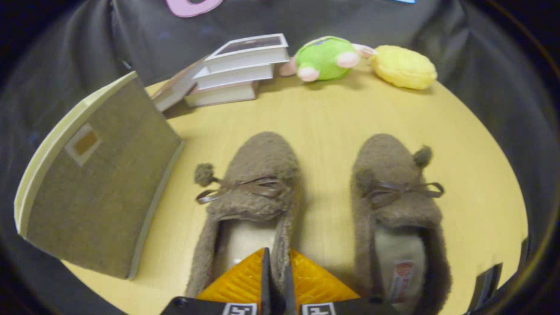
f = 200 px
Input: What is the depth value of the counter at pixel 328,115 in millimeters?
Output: Roughly 310 millimetres.
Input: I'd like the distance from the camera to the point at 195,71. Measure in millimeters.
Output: Roughly 428 millimetres.
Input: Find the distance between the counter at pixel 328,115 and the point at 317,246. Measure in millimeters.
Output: Roughly 229 millimetres.
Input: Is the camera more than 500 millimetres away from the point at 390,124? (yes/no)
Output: No.
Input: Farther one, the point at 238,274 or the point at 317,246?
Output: The point at 317,246.
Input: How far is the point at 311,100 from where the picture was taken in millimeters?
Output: Roughly 342 millimetres.
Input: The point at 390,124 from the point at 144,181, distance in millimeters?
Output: Roughly 389 millimetres.
